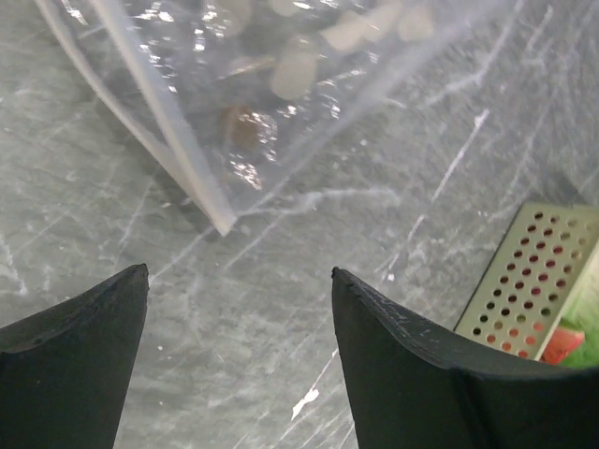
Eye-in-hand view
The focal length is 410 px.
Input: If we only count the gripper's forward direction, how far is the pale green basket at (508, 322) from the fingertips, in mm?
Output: Something like 95 millimetres.
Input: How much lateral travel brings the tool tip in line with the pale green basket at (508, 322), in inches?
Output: My estimate is 10 inches right.
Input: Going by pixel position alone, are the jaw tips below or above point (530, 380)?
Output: The jaw tips appear above point (530, 380) in the camera image.
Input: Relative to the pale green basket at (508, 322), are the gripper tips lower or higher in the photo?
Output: The gripper tips are higher in the photo.
